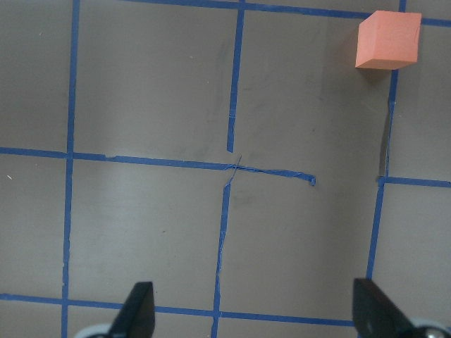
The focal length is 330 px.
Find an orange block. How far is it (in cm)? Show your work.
Location: (387, 45)
Edge pixels: (358, 38), (418, 42)
Apparent span = √((418 − 358)² + (42 − 38)²) = 60 px
Actual span ≈ 7.8 cm
Distance from the camera = focal length × actual span ÷ apparent span = 330 × 7.8 ÷ 60 = 42.9 cm
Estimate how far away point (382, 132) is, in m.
0.496
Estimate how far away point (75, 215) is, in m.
0.513
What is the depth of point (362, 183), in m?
0.505
